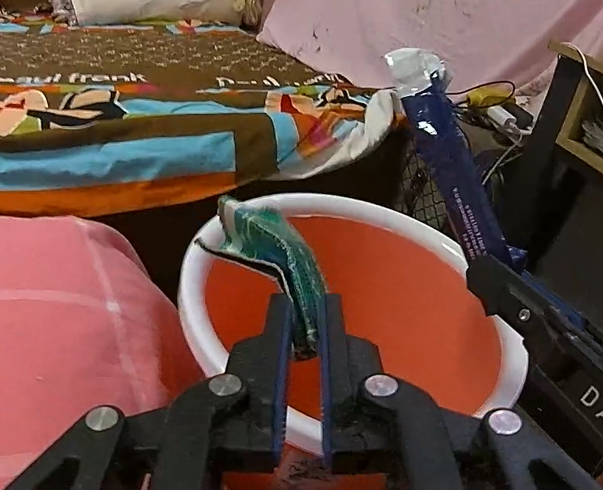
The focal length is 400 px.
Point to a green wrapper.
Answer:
[283,250]

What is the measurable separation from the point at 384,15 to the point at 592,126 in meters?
0.90

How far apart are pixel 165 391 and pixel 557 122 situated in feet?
2.03

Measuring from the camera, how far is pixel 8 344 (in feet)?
0.51

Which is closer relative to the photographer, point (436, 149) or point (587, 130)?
point (436, 149)

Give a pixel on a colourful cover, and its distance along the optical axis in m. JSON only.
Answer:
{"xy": [105, 121], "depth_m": 0.505}

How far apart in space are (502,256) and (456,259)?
0.21 m

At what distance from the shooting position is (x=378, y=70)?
3.957 feet

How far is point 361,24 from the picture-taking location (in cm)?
122.7

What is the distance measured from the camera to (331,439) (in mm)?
72

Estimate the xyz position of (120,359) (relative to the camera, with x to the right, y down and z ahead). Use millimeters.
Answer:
(-100, 66, 200)

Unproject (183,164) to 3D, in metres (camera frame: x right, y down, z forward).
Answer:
(-0.168, -0.113, 0.544)

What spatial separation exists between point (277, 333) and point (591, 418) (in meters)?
0.09

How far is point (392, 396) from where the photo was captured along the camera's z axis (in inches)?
3.01

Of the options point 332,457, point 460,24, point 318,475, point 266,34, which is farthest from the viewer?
point 266,34

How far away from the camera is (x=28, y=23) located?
1247mm

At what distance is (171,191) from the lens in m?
0.54

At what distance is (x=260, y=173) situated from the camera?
608 millimetres

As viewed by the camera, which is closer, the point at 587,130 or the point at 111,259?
the point at 111,259
